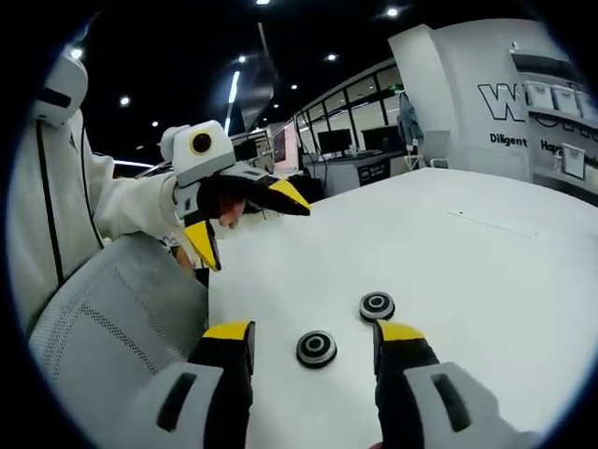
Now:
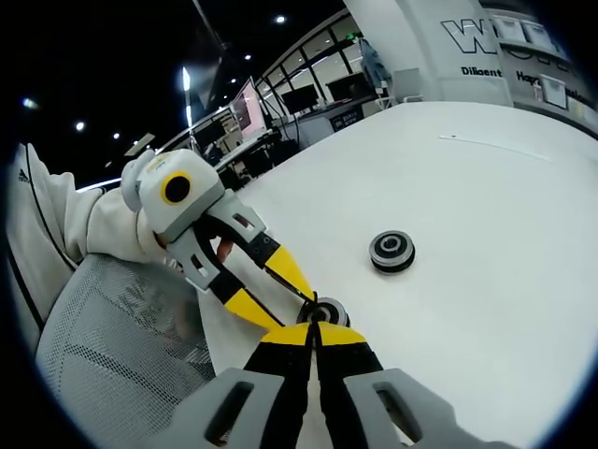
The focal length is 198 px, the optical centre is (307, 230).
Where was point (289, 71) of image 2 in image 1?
[329, 109]
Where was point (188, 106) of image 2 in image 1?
[228, 118]
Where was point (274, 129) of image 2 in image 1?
[304, 171]
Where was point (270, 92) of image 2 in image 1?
[307, 125]
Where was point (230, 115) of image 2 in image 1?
[265, 138]
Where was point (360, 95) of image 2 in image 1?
[391, 149]
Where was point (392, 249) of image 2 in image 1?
[377, 306]
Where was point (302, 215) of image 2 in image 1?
[313, 261]
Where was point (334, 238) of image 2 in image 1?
[334, 288]
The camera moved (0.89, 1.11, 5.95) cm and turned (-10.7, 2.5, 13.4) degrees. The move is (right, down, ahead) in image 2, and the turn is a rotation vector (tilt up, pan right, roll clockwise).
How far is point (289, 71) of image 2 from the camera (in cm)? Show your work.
In image 1: (329, 109)
Lens distortion: too large to triangulate
Estimated depth ≈ 357.2 cm
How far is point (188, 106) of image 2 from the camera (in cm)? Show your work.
In image 1: (228, 118)
Lens distortion: too large to triangulate
Estimated depth ≈ 339.8 cm
